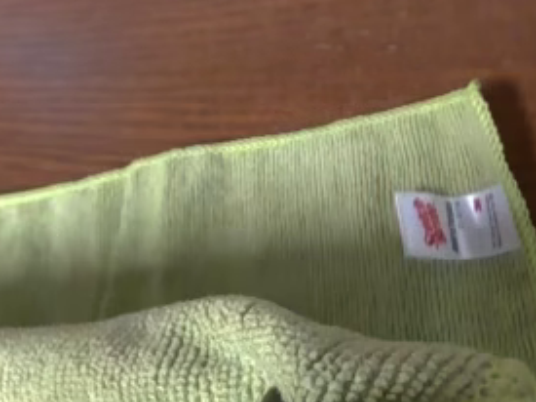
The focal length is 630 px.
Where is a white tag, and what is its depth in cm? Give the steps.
Pixel: (455, 227)
Opposite edges: (399, 226), (510, 222)
Size in pixels = sqrt((510 - 399)^2 + (226 - 222)^2) = 111 px
Real size ≈ 3.4 cm
Distance from the camera = focal length * real size / size in pixels = 630 * 3.4 / 111 = 19.3 cm
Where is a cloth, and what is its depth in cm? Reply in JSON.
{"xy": [78, 252], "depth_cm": 25.5}
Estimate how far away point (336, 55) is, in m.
0.24
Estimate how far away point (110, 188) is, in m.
0.26
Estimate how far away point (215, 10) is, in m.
0.28
